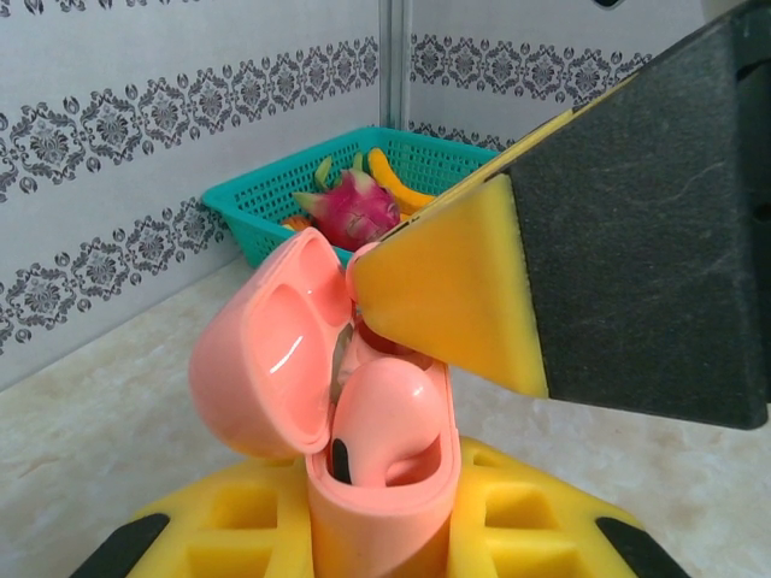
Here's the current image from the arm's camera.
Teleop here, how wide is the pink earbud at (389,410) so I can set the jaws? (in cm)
1.4cm.
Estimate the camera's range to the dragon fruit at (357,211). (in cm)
56.2cm.
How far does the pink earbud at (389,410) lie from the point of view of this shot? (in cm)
6.1cm.
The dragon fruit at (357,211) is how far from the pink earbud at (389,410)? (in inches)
20.3in.
